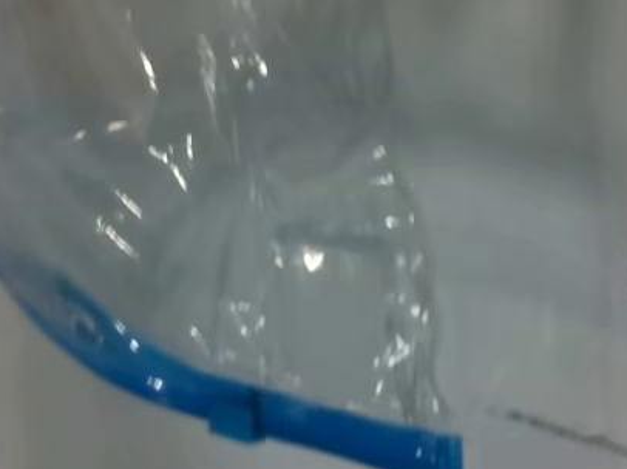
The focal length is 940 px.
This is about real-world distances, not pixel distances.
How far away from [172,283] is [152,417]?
6.0 cm

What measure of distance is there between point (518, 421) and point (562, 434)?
12 mm

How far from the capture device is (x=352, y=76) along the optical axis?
8.72 inches

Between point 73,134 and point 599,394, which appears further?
point 73,134

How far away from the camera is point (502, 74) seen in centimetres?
18.7

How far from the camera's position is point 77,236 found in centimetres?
36.4

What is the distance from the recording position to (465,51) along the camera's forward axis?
0.19 meters

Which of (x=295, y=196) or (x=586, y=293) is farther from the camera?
(x=295, y=196)

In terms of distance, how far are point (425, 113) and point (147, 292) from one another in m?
0.15

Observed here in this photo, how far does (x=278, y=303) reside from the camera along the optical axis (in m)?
0.26

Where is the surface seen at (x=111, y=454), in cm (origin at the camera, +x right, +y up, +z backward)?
(-8.0, -8.8, -37.9)

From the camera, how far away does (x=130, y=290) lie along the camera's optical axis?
1.104ft

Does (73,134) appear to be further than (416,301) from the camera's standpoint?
Yes

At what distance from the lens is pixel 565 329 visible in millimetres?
186

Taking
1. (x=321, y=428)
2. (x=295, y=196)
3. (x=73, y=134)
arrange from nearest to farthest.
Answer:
(x=321, y=428) → (x=295, y=196) → (x=73, y=134)

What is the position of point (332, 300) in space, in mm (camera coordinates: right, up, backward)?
(5, -17, -244)

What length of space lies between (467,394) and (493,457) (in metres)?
0.01

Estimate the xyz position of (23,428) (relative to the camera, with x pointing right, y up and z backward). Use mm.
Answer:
(-139, -93, -457)

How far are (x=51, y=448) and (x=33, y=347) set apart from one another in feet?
0.15

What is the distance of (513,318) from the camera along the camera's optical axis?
0.646 ft

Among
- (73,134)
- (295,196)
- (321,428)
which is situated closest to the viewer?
(321,428)

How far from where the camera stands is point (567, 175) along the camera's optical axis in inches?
7.05

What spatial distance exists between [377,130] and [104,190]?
0.489ft
